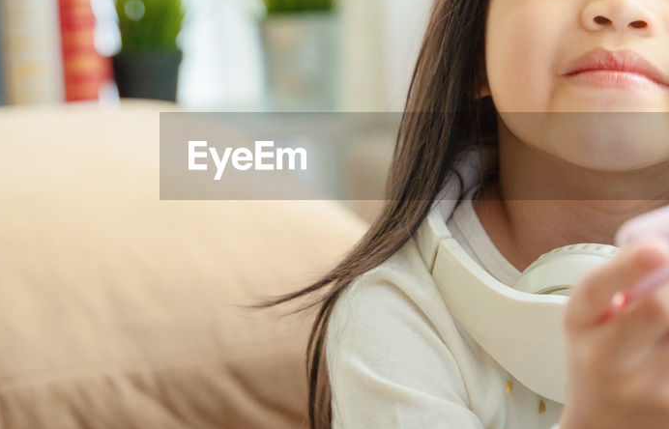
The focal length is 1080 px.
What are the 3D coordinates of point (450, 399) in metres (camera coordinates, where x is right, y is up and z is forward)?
(0.06, -0.10, 0.59)

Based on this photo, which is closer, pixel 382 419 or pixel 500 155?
pixel 382 419

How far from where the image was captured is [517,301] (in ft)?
1.84

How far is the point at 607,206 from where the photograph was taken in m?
0.66

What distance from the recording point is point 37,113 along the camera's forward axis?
4.48 ft

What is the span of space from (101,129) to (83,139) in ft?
0.21

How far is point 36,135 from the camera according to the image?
1.18m

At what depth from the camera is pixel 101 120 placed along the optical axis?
51.0 inches

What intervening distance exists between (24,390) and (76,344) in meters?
0.05

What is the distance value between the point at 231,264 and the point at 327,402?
227 mm

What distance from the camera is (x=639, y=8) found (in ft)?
1.81

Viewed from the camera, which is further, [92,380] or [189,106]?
[189,106]

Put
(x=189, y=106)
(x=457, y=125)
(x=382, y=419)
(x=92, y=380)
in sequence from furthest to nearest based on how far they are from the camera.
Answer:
(x=189, y=106), (x=92, y=380), (x=457, y=125), (x=382, y=419)

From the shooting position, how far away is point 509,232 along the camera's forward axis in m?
0.68

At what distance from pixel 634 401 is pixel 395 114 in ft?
4.55

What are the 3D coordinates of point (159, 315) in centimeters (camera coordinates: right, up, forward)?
(-14, -8, 85)

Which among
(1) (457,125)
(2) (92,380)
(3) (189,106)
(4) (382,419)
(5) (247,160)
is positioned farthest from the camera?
(3) (189,106)

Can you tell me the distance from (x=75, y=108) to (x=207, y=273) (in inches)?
24.0

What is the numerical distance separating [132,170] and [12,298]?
23cm

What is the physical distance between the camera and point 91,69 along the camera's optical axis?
1826 millimetres

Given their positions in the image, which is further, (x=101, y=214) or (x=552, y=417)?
(x=101, y=214)

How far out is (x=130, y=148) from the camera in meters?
1.13

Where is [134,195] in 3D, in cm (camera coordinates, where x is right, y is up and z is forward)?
(-18, 2, 99)
